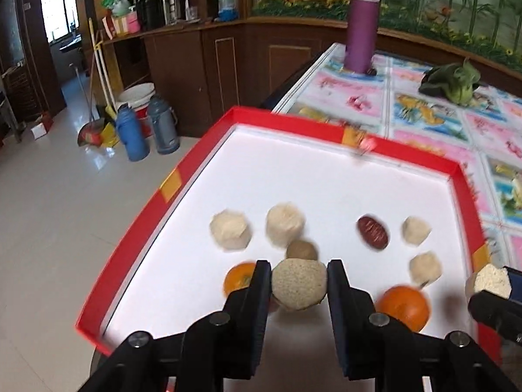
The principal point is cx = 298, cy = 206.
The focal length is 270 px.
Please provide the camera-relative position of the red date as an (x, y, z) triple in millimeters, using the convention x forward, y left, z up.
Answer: [187, -54, -22]
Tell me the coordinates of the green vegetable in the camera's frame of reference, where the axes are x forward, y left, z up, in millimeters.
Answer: [391, -282, 215]
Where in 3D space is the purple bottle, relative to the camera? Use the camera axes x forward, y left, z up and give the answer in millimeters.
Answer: [412, -125, 333]
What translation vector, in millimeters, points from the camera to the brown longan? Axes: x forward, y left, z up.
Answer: [165, -3, -30]
